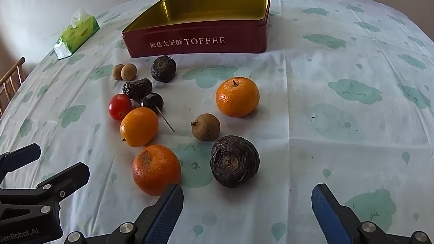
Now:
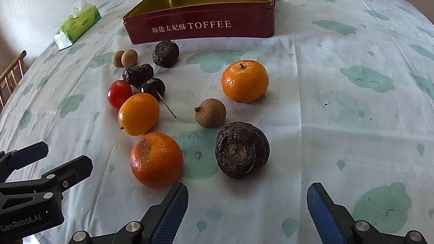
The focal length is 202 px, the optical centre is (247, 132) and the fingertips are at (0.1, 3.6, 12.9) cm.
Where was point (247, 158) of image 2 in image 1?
[239, 168]
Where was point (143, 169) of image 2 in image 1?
[144, 178]
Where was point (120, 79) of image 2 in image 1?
[120, 92]
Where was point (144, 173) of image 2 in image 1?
[145, 182]
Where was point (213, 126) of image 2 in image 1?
[208, 139]
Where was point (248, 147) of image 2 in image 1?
[239, 158]
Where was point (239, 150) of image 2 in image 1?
[232, 161]
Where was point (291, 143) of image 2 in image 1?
[280, 154]
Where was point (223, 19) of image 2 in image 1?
[218, 36]
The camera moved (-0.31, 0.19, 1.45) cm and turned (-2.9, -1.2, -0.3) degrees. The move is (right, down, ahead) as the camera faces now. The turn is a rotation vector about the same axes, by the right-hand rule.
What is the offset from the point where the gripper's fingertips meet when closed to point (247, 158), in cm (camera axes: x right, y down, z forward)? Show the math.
In image 1: (239, 168)
Lens distortion: small
Corrected for the turn = (239, 168) rotated by (2.9, 1.2, 0.3) degrees = (243, 157)
Disparity in x = 243 - 247 = -4 px, too small to triangulate
Depth by eye ≈ 13.4 cm
Right of the camera = (x - centre x) * depth / focal length = (247 - 247) * 13.4 / 202 = 0.0 cm
Down from the camera = (y - centre y) * depth / focal length = (158 - 132) * 13.4 / 202 = 1.7 cm
Offset = (right, down, depth) - fingertips = (0.0, 1.7, 13.4) - (0.1, 3.6, 12.9) = (-0.1, -1.9, 0.5) cm
Between the fingers? maybe
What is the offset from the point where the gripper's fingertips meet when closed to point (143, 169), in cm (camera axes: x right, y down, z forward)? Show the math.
In image 1: (144, 178)
Lens distortion: too large to triangulate
Depth by eye ≈ 12.3 cm
Right of the camera ≈ -7.1 cm
Down from the camera ≈ 2.5 cm
Offset = (right, down, depth) - fingertips = (-7.1, 2.5, 12.3) - (0.1, 3.6, 12.9) = (-7.2, -1.1, -0.6) cm
Between the fingers? no
